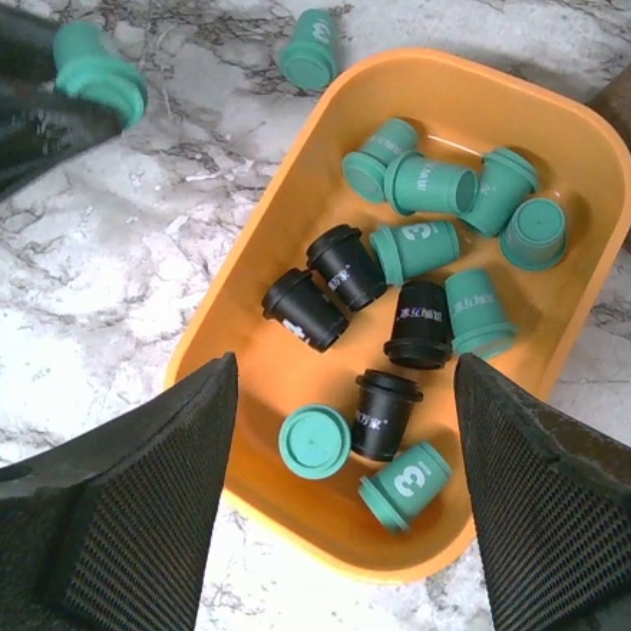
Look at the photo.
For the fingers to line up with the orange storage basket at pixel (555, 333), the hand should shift 10 cm to the right.
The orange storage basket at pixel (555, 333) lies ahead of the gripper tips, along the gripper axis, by 8 cm.
